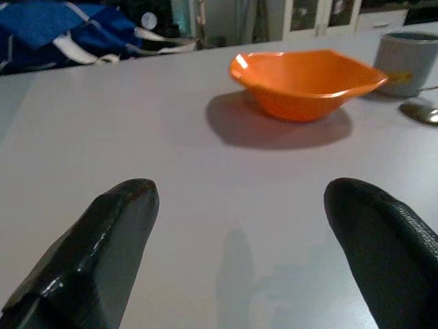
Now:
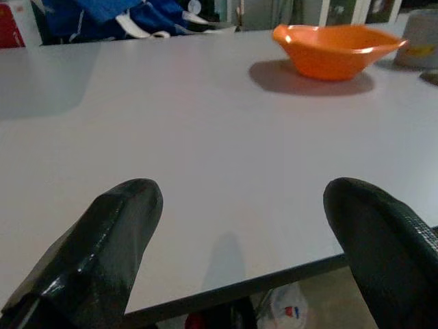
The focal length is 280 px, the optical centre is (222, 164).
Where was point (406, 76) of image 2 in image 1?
[384, 109]
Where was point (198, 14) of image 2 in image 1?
[153, 30]
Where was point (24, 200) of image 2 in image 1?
out of view
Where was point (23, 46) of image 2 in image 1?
out of view
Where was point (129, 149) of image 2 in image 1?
hidden
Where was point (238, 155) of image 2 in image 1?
[186, 283]
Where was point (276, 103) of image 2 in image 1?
[239, 166]
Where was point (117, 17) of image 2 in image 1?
[55, 40]
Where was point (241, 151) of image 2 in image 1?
[190, 275]
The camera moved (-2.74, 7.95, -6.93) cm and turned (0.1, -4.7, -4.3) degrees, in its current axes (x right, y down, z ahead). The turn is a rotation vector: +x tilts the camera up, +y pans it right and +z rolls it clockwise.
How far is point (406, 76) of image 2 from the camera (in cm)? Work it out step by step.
Match in image 1: (384, 109)
Lens distortion: small
With the camera's turn undone = (384, 109) rotated by (-0.1, 4.7, 4.3) degrees = (420, 120)
Parallax in y = 120 - 76 = 44 px
Pixels from centre = 120 - 164 = -44 px
Depth = (focal length * move down - pixels from centre * move ahead) / parallax = (280 * 7.95 - (-44) * (-6.93)) / 44 = (2226 - 304.92) / 44 = 1921.08 / 44 = 43.7 cm
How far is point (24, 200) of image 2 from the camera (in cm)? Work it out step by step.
Match in image 1: out of view, so can't triangulate
Depth ≈ 19.0 cm
